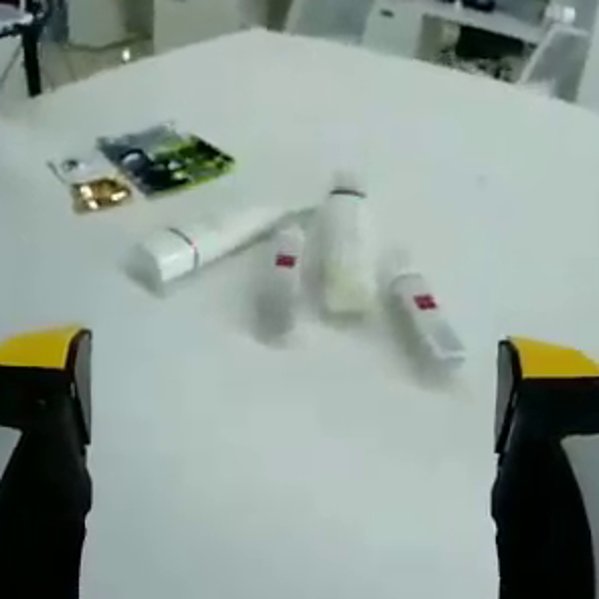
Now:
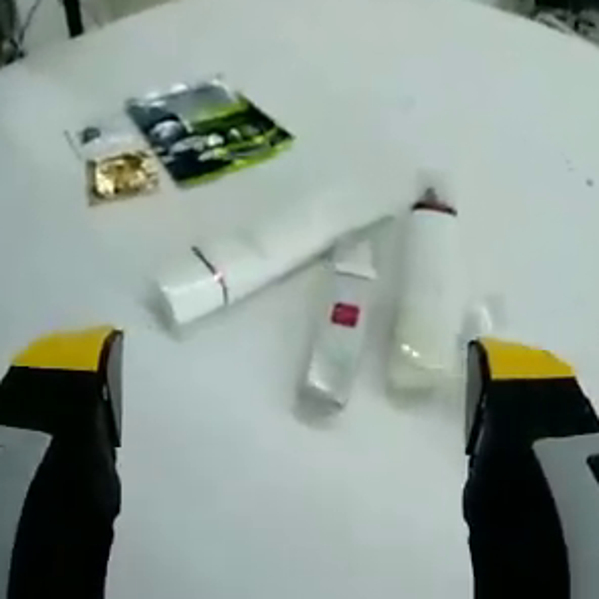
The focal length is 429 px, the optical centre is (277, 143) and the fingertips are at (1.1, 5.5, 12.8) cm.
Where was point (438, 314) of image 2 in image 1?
[360, 260]
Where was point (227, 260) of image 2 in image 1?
[195, 233]
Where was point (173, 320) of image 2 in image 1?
[158, 280]
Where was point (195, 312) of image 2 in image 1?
[174, 274]
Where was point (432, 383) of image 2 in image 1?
[362, 309]
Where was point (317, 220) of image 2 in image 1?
[261, 209]
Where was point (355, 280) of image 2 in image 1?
[291, 240]
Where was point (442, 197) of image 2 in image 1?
[353, 188]
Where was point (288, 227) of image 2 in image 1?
[240, 212]
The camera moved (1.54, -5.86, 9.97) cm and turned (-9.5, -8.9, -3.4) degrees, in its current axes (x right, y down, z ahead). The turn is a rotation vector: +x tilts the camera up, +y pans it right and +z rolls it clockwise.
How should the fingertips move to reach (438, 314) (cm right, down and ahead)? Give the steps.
Same point in image 1: (360, 260)
Lens distortion: too large to triangulate
Estimated depth ≈ 21.9 cm
Right of the camera ≈ 9.2 cm
Down from the camera ≈ 9.8 cm
Offset = (right, down, depth) - fingertips = (9.2, 9.8, 21.9) - (1.1, 5.5, 12.8) = (8.1, 4.3, 9.1) cm
If I closed now, would that point be between the fingertips? no
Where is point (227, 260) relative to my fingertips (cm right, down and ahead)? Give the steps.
Same point in image 1: (195, 233)
Lens distortion: small
With the camera's turn undone = (195, 233) rotated by (9.5, 8.9, 3.4) degrees = (261, 157)
Disparity in y = 157 - 260 = -103 px
Pixels from centre = 157 - 143 = 14 px
Depth = (focal length * move down - pixels from centre * move ahead) / disparity = (429 * (-5.86) - 14 * 9.97) / (-103) = (-2513.94 - 139.58) / (-103) = -2653.52 / (-103) = 25.8 cm
Right of the camera ≈ -3.1 cm
Down from the camera ≈ 7.2 cm
Offset = (right, down, depth) - fingertips = (-3.1, 7.2, 25.8) - (1.1, 5.5, 12.8) = (-4.2, 1.7, 13.0) cm
If I closed now, would that point be between the fingertips? no
